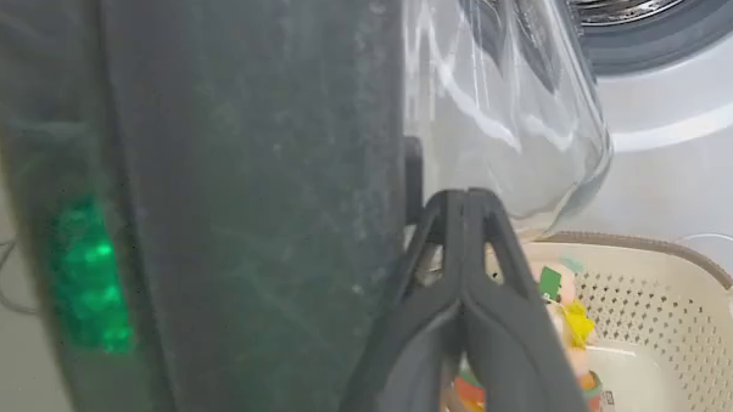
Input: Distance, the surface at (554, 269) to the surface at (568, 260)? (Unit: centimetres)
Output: I get 2.7 centimetres.
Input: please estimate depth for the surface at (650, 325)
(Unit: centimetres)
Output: It's about 63.5 centimetres away.
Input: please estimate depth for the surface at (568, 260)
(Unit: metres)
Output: 0.596 metres from the camera.
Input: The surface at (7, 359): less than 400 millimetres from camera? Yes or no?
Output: no
